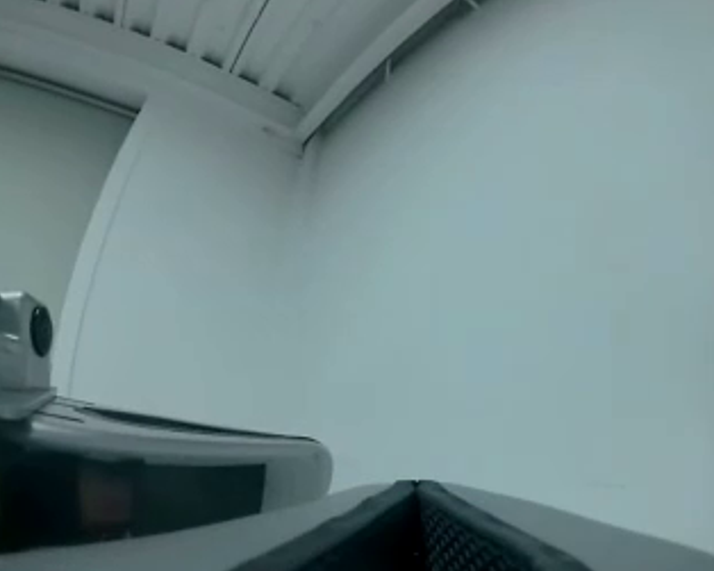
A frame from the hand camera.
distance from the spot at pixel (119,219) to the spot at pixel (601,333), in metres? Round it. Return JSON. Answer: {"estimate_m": 1.83}
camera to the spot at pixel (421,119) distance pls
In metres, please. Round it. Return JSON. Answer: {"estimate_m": 1.22}
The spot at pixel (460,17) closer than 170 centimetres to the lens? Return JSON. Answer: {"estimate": true}
